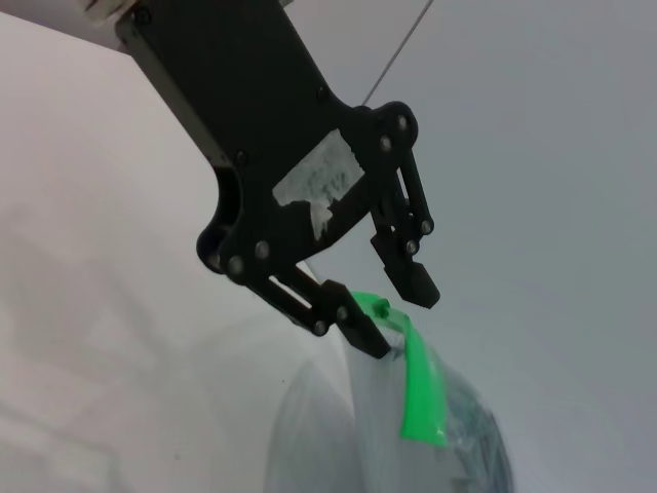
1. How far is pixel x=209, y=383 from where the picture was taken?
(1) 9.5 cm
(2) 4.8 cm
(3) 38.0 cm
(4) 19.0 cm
(3) 38.0 cm
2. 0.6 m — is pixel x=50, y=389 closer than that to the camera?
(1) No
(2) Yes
(2) Yes
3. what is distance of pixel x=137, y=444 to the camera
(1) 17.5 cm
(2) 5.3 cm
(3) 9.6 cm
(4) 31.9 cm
(4) 31.9 cm
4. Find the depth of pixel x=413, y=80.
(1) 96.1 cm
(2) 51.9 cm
(2) 51.9 cm
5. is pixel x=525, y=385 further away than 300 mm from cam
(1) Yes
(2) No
(1) Yes
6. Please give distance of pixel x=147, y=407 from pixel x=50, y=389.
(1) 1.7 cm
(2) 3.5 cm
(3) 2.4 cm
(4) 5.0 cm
(4) 5.0 cm
